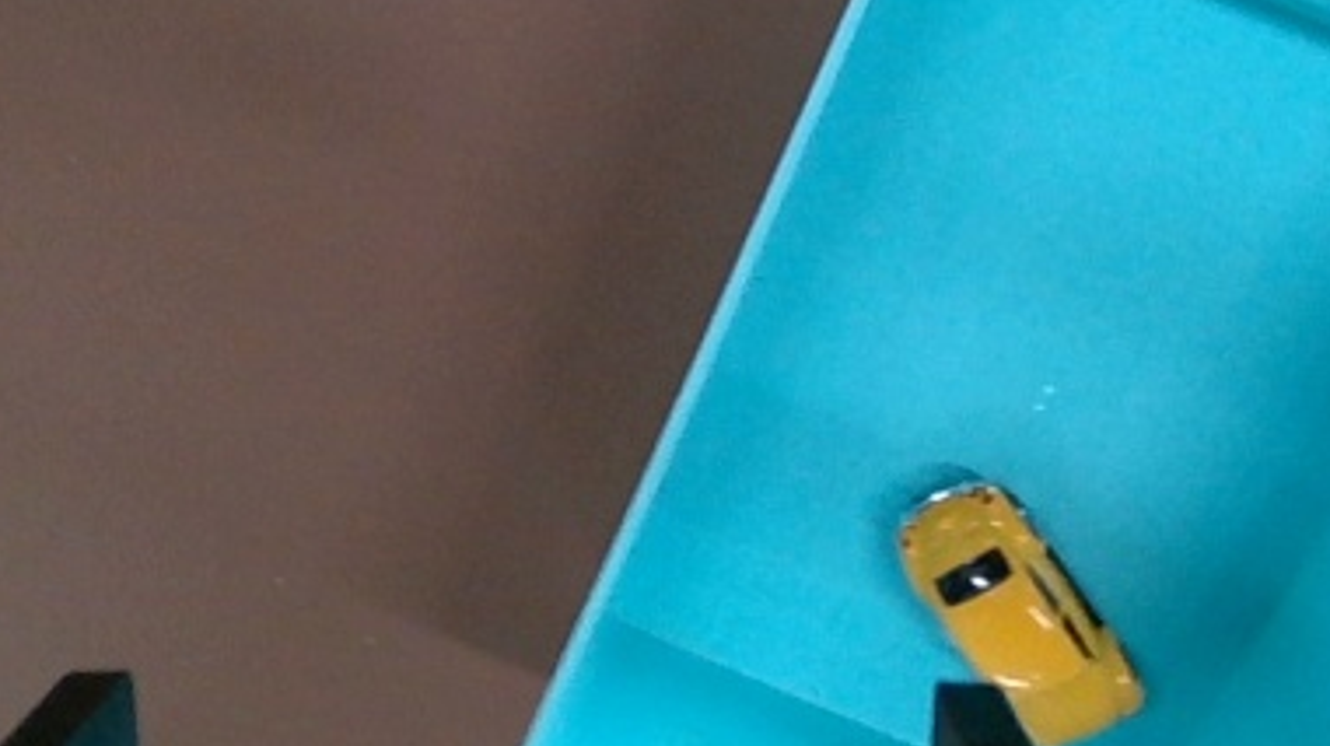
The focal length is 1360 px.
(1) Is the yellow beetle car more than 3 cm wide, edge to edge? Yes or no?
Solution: Yes.
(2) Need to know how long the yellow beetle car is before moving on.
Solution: 9.7 cm.
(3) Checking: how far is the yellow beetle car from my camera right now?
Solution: 45.3 cm.
